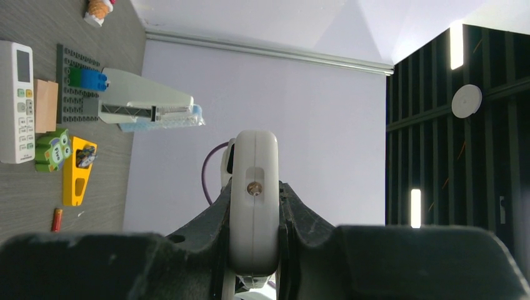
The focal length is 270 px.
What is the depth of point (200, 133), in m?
0.936
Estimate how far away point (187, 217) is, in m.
0.893
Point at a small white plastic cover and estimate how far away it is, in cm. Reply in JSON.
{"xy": [254, 209], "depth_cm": 9.2}
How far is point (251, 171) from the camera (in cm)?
9.7
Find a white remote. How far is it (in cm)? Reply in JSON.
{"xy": [17, 115], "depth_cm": 33.2}
